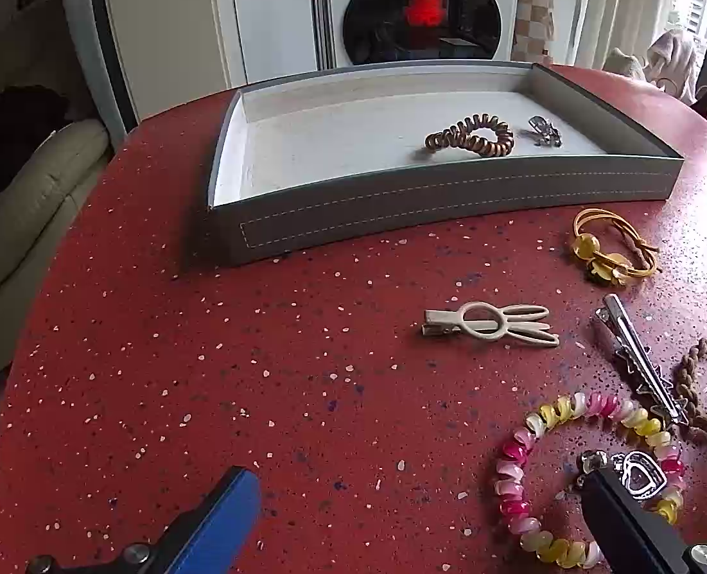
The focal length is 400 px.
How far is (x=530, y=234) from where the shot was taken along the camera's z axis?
0.192 m

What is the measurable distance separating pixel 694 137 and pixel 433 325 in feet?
1.434

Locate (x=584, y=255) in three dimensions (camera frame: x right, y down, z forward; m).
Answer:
(0.111, -0.019, 0.171)

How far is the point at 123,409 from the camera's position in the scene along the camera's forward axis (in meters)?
0.149

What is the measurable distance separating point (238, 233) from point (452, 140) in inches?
5.36

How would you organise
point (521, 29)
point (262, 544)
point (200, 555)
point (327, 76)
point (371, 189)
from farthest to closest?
point (521, 29) → point (327, 76) → point (371, 189) → point (262, 544) → point (200, 555)

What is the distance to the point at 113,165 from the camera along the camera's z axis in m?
0.349

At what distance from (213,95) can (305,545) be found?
497 mm

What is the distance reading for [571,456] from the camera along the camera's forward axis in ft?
0.363

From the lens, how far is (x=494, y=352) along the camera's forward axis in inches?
5.68

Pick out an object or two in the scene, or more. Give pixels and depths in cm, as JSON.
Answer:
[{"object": "tray", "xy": [415, 207], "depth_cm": 19.3}]

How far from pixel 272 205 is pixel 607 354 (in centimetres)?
15.8

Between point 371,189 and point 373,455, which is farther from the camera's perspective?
point 371,189

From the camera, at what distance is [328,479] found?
118 mm

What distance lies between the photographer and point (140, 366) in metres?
0.163

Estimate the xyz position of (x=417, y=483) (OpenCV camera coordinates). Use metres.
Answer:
(0.019, 0.062, 0.114)

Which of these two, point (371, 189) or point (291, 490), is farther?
point (371, 189)

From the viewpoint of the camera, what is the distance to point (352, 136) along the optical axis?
28.1 cm
